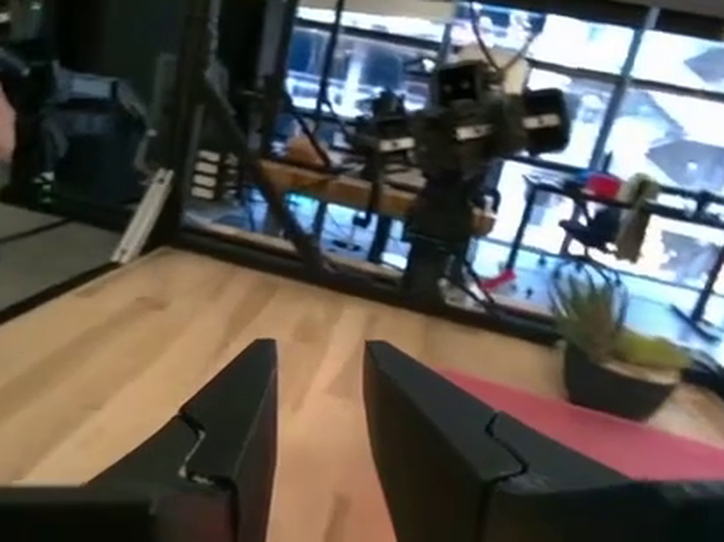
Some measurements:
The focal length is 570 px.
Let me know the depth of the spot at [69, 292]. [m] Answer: 0.56 m
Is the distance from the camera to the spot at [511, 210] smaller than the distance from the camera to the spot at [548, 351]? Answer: No
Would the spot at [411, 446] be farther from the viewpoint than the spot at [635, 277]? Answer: No
